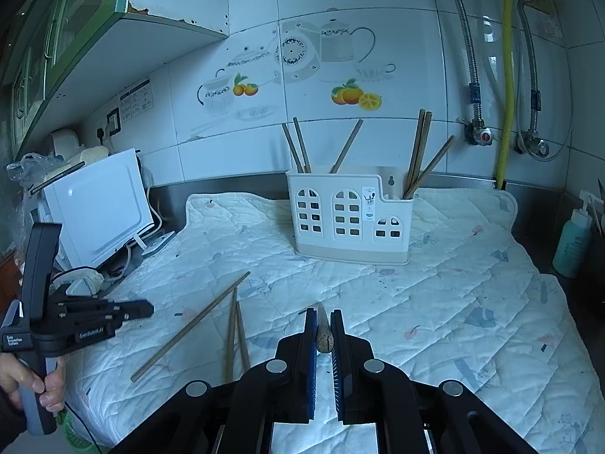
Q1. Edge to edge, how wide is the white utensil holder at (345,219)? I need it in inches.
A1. 7.3

